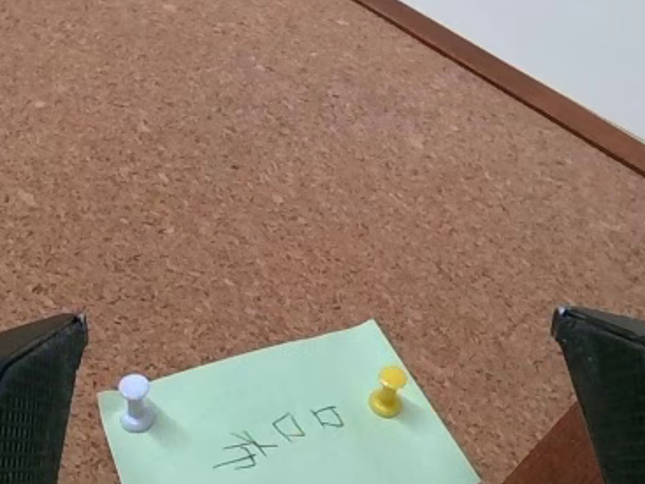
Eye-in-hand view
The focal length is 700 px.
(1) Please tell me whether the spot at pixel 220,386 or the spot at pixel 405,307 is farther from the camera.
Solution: the spot at pixel 405,307
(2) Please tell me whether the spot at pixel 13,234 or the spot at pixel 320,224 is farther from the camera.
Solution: the spot at pixel 320,224
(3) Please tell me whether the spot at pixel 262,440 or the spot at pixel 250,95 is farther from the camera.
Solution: the spot at pixel 250,95
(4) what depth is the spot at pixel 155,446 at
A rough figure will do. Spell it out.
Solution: fifteen centimetres
